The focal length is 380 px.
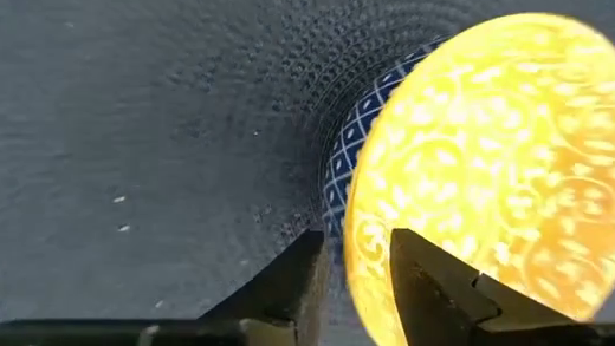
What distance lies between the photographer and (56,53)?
0.410 feet

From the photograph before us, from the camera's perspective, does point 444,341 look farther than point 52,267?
No

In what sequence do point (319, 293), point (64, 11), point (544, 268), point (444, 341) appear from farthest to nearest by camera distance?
1. point (544, 268)
2. point (64, 11)
3. point (319, 293)
4. point (444, 341)

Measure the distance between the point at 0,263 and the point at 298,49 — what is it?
0.416 ft

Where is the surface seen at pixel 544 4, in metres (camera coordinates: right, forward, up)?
(0.112, 0.174, 0.080)

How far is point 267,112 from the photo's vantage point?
0.148 metres

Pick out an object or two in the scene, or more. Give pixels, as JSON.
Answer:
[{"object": "cereal bowl", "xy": [494, 171]}]

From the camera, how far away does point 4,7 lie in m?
0.119

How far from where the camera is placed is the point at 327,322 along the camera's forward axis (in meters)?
0.175

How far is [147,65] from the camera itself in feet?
0.436

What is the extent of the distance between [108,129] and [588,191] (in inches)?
7.09

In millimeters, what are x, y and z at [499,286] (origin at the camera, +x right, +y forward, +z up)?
(35, 67, -20)

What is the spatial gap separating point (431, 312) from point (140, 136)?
0.111 metres

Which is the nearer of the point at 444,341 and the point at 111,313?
the point at 444,341

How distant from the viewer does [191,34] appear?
135 millimetres

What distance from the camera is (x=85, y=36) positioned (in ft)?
0.414

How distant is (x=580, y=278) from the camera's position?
141mm
